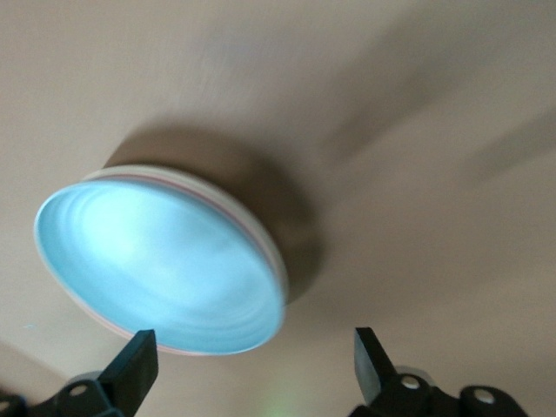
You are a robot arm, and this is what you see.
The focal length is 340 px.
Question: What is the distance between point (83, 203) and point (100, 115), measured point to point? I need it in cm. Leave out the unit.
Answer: 6.8

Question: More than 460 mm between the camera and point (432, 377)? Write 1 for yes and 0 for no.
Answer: 0

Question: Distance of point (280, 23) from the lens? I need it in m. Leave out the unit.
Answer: 0.182

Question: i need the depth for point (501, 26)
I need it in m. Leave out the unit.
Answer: 0.160

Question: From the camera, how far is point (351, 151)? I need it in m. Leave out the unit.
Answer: 0.215

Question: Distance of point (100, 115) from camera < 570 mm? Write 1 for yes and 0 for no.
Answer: 1

